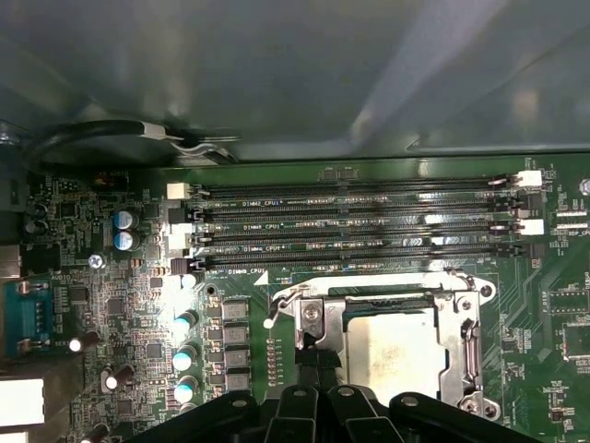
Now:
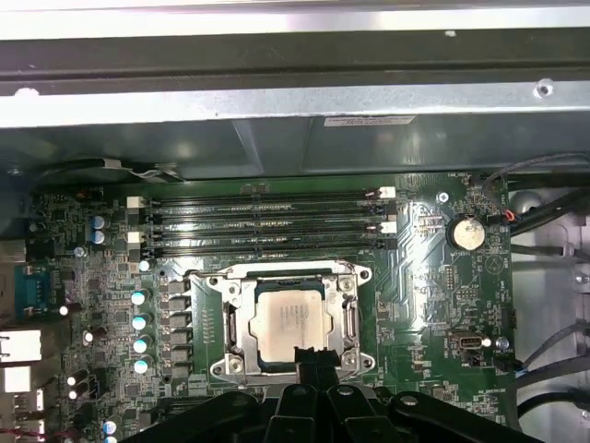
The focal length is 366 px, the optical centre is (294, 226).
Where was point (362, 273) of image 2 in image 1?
[483, 289]
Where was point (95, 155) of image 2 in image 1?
[129, 115]
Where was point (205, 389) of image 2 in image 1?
out of view
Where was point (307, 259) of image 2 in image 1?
[409, 271]
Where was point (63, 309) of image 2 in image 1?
[74, 343]
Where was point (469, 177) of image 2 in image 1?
out of view
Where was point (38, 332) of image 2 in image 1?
[39, 382]
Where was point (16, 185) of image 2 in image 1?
[5, 162]
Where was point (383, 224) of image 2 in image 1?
[520, 223]
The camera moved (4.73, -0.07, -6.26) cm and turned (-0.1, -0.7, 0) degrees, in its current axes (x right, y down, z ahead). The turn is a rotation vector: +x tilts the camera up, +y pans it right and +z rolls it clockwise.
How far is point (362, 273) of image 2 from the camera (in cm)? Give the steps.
In image 1: (483, 289)
Lens distortion: small
Without the rotation = (483, 289) rotated by (0.1, 0.7, 0) degrees = (489, 289)
Shift in x = 489 - 362 = 127 px
Pixels from centre = 489 - 294 = 195 px
Depth = (focal length × move right - pixels from centre × move ahead) / shift = (366 × 4.73 - 195 × (-6.26)) / 127 = (1731.18 - (-1220.7)) / 127 = 2951.88 / 127 = 23.2 cm
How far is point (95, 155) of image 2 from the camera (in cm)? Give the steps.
In image 1: (129, 115)
Lens distortion: small
Without the rotation = (129, 115) rotated by (0.1, 0.7, 0) degrees = (134, 115)
Shift in y = 115 - 155 = -40 px
Pixels from centre = 115 - 226 = -111 px
Depth = (focal length × move down - pixels from centre × move ahead) / shift = (366 × (-0.07) - (-111) × (-6.26)) / (-40) = (-25.62 - 694.86) / (-40) = -720.48 / (-40) = 18.0 cm
